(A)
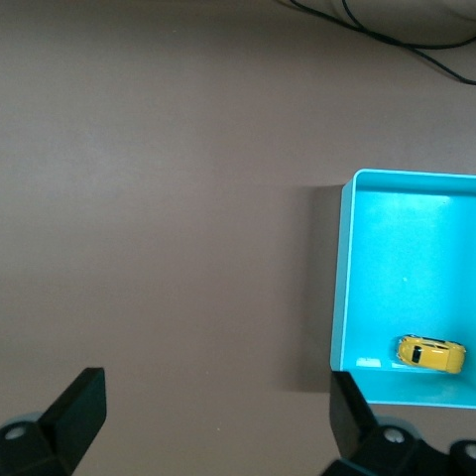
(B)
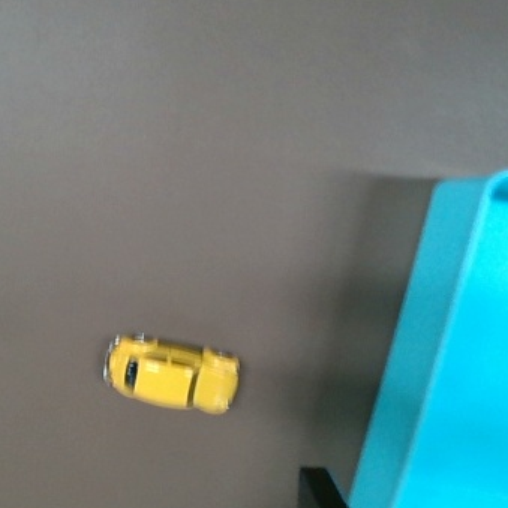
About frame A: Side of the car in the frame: right.
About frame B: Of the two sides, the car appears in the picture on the left.
